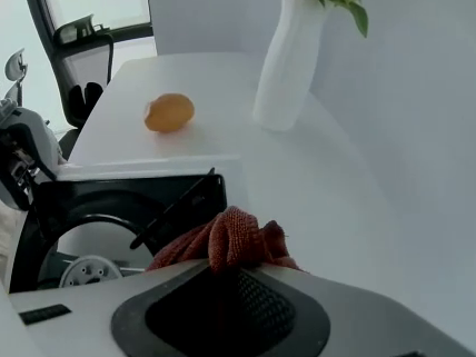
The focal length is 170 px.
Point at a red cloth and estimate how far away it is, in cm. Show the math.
Position in the image: (232, 240)
Endpoints: (219, 214), (223, 271)
Span in pixels = sqrt((223 - 219)^2 + (271 - 214)^2) = 57 px
Physical span ≈ 3.6 cm
Depth = focal length * physical span / span in pixels = 170 * 3.6 / 57 = 10.7 cm
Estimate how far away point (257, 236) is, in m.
0.099
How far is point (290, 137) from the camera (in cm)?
31.8
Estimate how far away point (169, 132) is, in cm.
30.3
